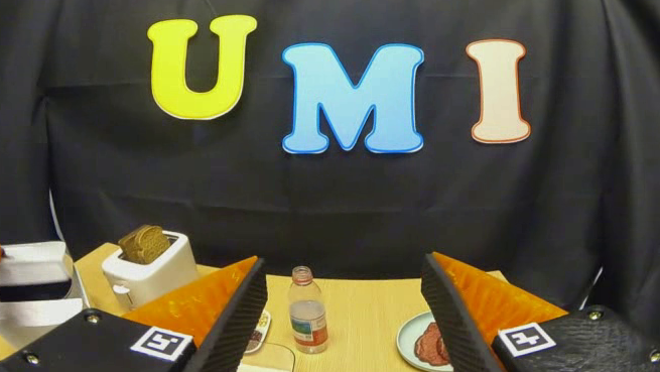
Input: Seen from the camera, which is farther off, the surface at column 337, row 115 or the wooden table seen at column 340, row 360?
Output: the surface at column 337, row 115
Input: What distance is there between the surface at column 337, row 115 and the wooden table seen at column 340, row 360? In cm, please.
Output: 60.7 centimetres
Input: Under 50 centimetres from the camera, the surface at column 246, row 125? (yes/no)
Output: no
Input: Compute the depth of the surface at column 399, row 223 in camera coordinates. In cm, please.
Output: 81.8 centimetres
